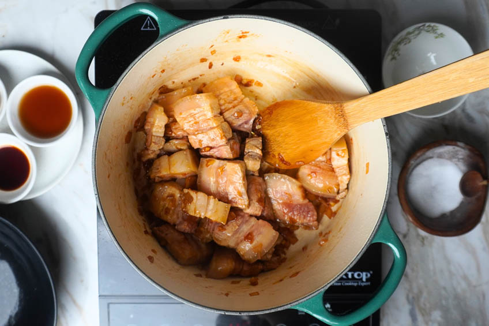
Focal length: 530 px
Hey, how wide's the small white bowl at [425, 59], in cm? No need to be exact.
Approximately 8 cm.
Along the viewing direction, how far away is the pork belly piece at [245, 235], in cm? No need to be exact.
I'd say 46 cm.
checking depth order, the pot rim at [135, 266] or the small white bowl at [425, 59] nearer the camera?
The pot rim is nearer the lens.
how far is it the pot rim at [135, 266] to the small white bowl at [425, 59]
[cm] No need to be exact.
It comes to 34 cm.
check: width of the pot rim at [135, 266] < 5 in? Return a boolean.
False
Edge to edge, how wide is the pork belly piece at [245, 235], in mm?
roughly 37 mm
